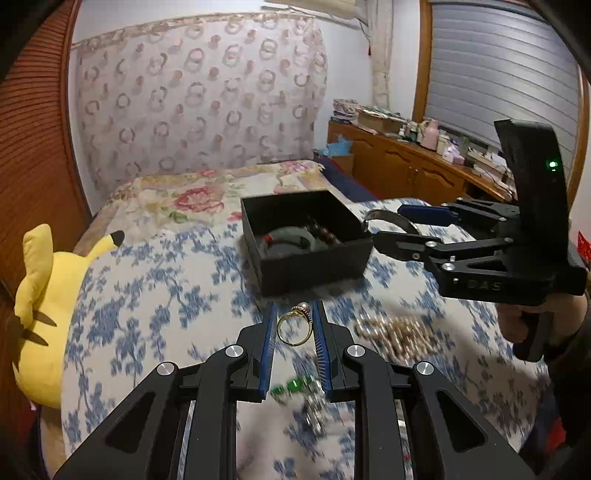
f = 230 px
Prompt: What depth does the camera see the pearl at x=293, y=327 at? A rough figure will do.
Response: 8 inches

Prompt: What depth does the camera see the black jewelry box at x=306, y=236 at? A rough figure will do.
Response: 12 inches

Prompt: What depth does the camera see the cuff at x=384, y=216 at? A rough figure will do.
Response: 8 inches

